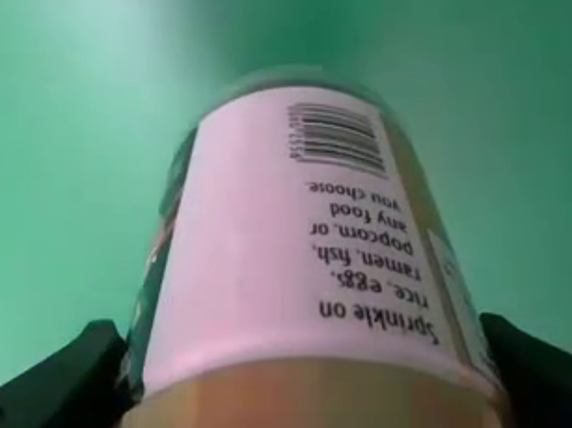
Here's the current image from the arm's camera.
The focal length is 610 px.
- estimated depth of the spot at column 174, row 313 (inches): 3.2
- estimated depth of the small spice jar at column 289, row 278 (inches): 3.3
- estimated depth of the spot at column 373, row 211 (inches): 4.0
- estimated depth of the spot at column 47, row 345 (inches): 10.7
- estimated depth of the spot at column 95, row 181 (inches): 9.0
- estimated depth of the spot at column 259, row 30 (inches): 7.9
